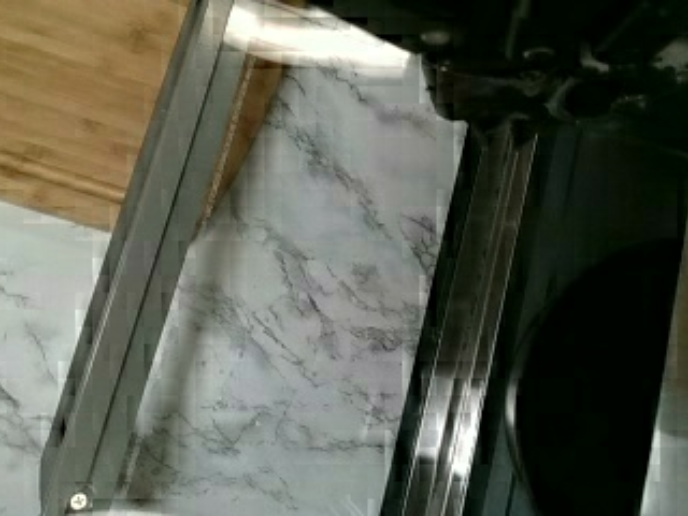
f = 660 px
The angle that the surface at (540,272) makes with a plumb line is 78 degrees.
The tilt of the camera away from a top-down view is 8 degrees.
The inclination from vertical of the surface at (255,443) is 90 degrees.
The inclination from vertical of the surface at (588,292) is 74 degrees.
